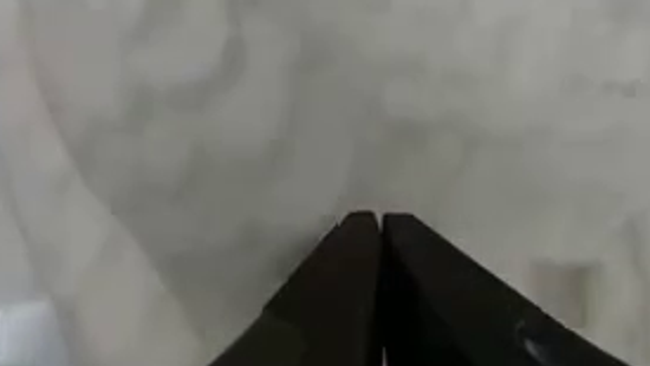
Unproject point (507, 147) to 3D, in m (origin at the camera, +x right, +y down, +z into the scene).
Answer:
(0.041, -0.008, 0.172)

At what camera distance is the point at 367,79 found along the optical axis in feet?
0.553

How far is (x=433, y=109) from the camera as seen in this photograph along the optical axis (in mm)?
170

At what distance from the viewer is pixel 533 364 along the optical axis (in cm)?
6.6

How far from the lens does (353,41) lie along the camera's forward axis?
16.8 cm

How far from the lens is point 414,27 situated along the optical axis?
0.170 metres

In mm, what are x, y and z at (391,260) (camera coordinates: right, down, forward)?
(8, 9, 92)

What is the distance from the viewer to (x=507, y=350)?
68 millimetres

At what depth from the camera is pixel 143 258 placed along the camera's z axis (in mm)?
156

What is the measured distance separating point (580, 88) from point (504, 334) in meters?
0.120

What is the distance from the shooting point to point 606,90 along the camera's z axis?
7.03 inches

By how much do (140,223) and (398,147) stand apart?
58mm

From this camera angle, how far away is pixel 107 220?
0.155 metres

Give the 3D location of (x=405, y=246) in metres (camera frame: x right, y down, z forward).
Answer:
(0.010, 0.007, 0.093)
